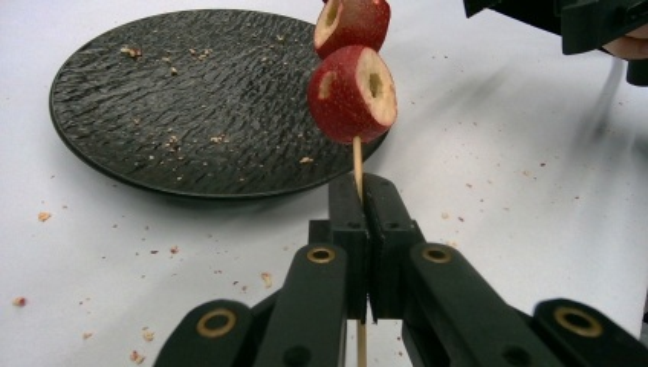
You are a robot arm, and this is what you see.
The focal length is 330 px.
Measure how far point (196, 237) and point (197, 72) are from each other.
A) 27.1 cm
B) 13.3 cm
B

Measure how far point (422, 100) and point (213, 57) are from each other.
A) 17.0 cm
B) 8.4 cm
A

Measure how far point (217, 294) and point (74, 81) are from each other.
A) 10.4 cm
B) 15.5 cm
B

What depth would a depth sensor at the camera report for point (74, 81)?
A) 19.3 cm
B) 10.3 cm
A

